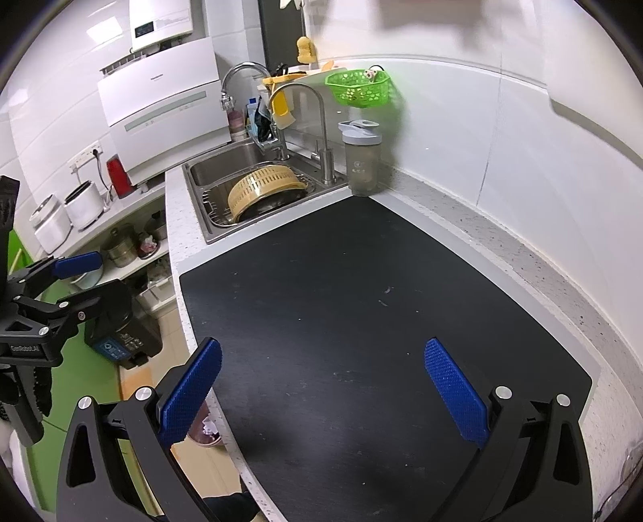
Query: Estimate the depth separation of the surface at (451, 133) relative to the surface at (388, 384). Use inches. Number only.
Result: 4
Query: Which sits in front relative to the camera, the surface at (524, 303) or the surface at (470, 251)?
Result: surface at (524, 303)
Query: How far is the surface at (470, 251) away from the surface at (249, 351)? Use inches. Number only.
Result: 17
Query: Is the surface at (462, 201) nearer than 7 inches to the camera or not?
Result: no
Query: Range to the surface at (249, 351)? Use inches. Number only.
Result: 12
